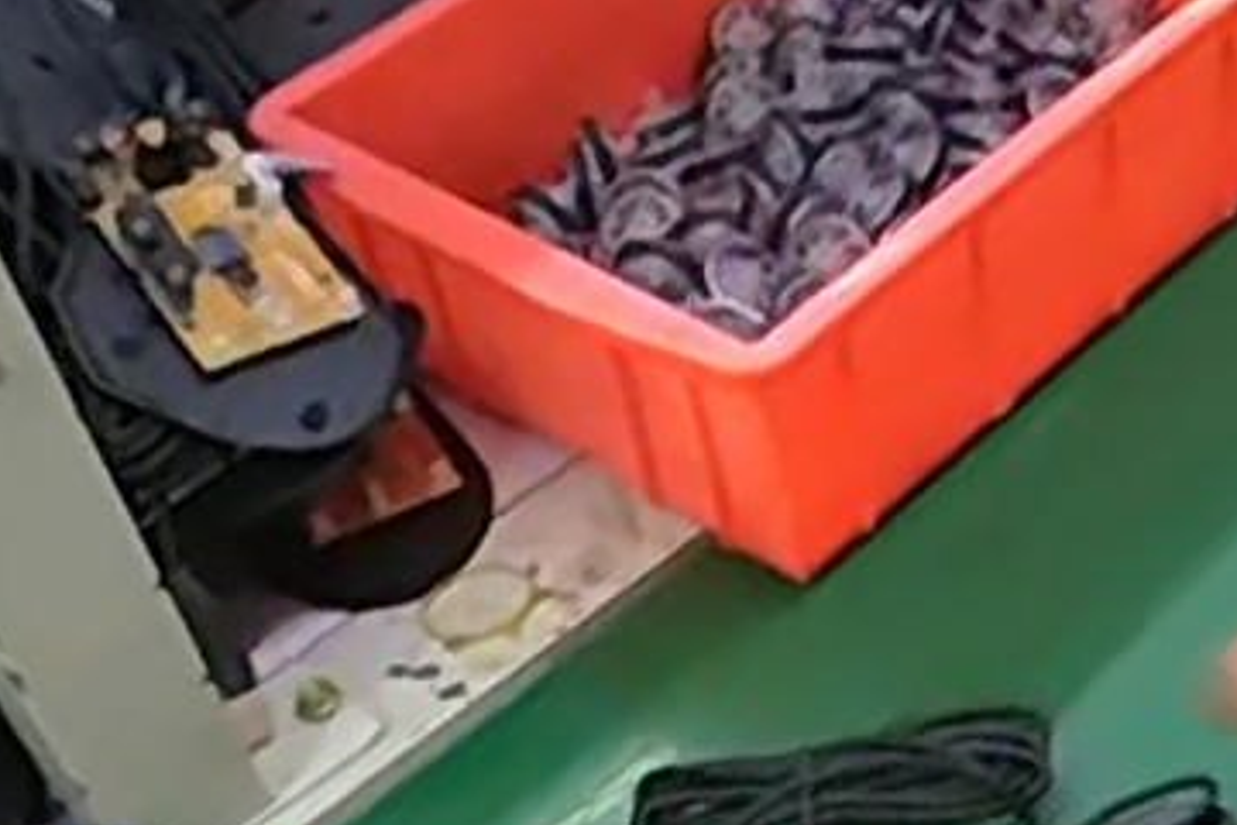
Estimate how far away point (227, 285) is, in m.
0.546
